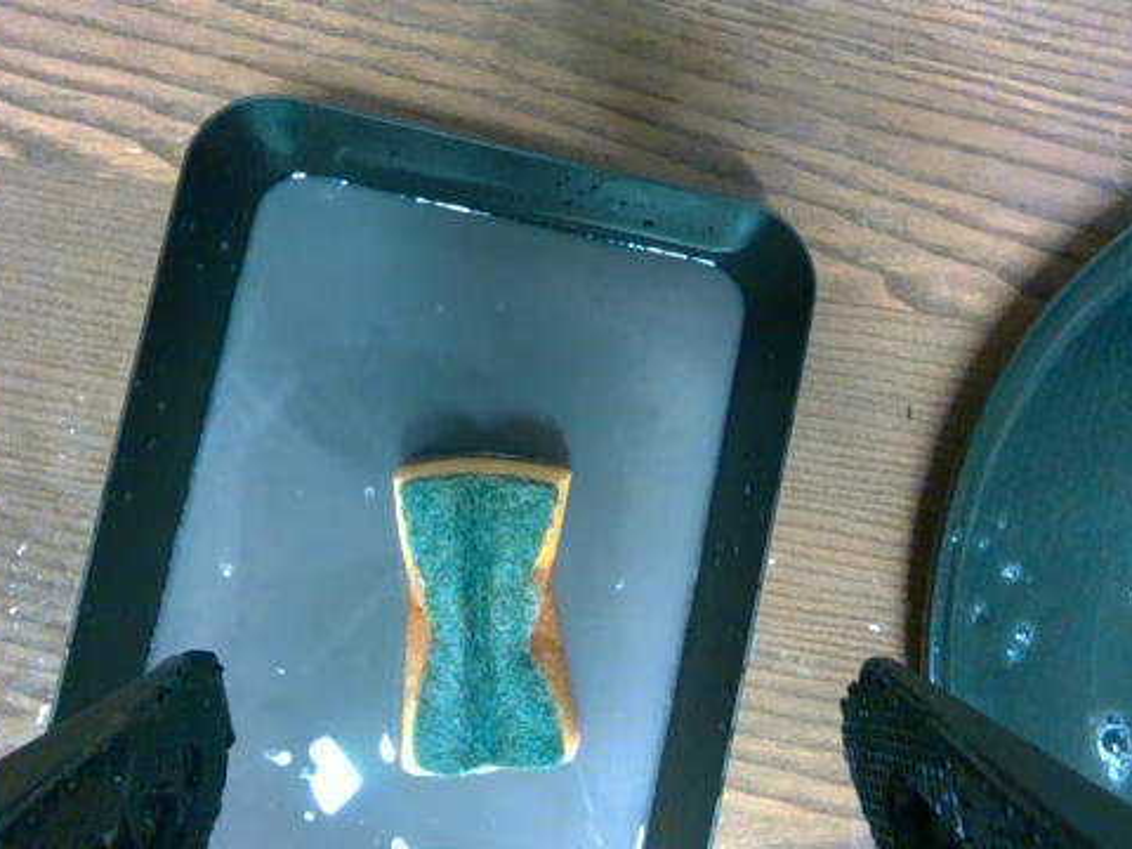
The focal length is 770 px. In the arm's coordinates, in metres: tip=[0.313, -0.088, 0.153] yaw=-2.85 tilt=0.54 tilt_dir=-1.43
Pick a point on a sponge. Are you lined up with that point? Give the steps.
Sponge: pixel (489, 706)
Going straight down, the gripper lands at: (493, 572)
Offset right in the image ≈ -0.001 m
Offset up in the image ≈ -0.039 m
Image right, in the arm's axes = (cos(yaw), sin(yaw)) = (cos(-2.85), sin(-2.85)) = (-0.958, -0.287)
Image up, in the arm's axes = (-sin(yaw), cos(yaw)) = (0.287, -0.958)
Move = offset right × image right + offset up × image up = -0.001 × (-0.958, -0.287) + (-0.039) × (0.287, -0.958) = (-0.010, 0.038) m
New position = tip + move = (0.313, -0.088) + (-0.010, 0.038) = (0.303, -0.050) m
Length of the move = √((-0.010)² + 0.038²) = 0.039 m
Lined up (within 0.02 m)? 0.039 ≥ 0.02, so no
